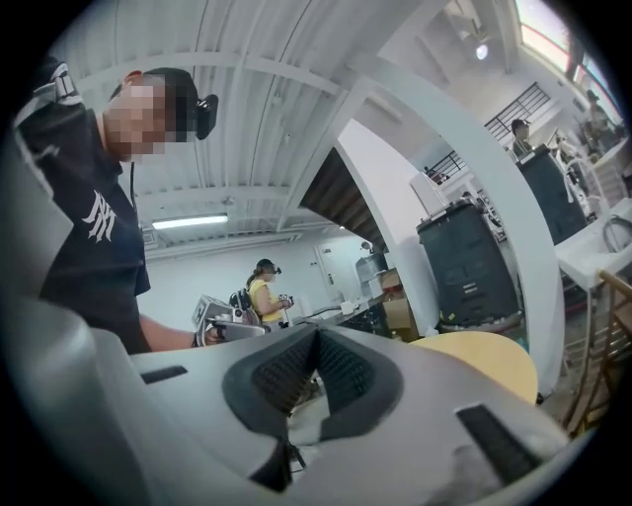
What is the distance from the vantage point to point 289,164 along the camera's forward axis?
76.28 inches

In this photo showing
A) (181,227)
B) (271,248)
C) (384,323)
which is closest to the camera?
(384,323)

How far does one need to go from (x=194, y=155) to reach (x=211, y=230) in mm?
1774

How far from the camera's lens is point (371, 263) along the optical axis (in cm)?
234.9

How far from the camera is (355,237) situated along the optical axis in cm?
469.5

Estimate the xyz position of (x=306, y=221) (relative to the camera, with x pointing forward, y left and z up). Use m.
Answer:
(3.389, 0.226, 0.645)

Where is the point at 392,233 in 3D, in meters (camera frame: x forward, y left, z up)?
(1.178, -0.641, 0.137)

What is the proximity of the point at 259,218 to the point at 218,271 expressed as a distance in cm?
146.4

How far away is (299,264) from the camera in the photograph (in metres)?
3.700

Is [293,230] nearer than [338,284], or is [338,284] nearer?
[293,230]

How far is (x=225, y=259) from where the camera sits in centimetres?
307.6

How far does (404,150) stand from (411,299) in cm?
628.3

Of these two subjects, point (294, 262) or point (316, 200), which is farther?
point (294, 262)

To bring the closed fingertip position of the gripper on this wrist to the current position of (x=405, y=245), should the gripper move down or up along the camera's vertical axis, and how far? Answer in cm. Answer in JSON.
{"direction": "up", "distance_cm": 9.1}

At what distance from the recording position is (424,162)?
4435mm

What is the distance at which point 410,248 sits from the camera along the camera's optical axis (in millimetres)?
1225

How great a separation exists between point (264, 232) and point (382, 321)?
3168 mm

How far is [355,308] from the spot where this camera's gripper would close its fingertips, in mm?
1160

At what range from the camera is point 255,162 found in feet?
5.567

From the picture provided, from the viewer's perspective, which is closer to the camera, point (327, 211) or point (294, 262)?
point (327, 211)

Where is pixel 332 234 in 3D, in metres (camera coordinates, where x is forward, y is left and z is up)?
(4.422, -0.472, 0.454)

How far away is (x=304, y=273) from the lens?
3657 millimetres

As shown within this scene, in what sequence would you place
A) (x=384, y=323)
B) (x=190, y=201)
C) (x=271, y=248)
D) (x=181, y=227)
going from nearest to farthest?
(x=384, y=323) < (x=190, y=201) < (x=181, y=227) < (x=271, y=248)

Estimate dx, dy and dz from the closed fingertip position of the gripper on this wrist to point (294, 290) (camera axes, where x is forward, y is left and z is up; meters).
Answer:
(3.302, 0.501, -0.887)

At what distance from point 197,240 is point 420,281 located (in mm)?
3831

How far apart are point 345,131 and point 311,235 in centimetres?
277.1

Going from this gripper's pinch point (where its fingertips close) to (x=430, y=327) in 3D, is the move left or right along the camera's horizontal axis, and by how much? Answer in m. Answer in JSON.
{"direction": "right", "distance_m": 0.831}
